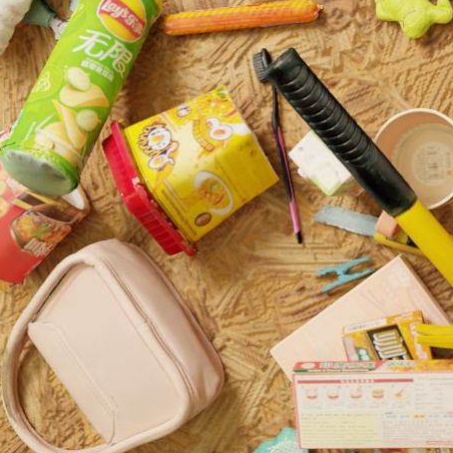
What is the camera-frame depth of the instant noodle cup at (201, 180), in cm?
83.8
